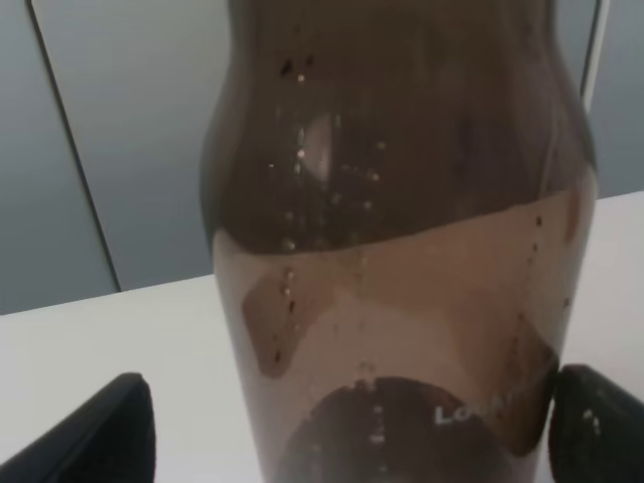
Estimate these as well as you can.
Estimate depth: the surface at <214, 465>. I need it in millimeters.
That's 241 millimeters.
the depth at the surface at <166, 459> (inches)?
9.6 inches or so.
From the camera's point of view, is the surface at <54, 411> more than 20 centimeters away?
Yes
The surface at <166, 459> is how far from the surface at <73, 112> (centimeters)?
Looks like 28.1 centimeters.
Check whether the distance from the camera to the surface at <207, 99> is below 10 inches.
No
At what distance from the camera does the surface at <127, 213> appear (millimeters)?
Roughly 485 millimeters from the viewpoint.
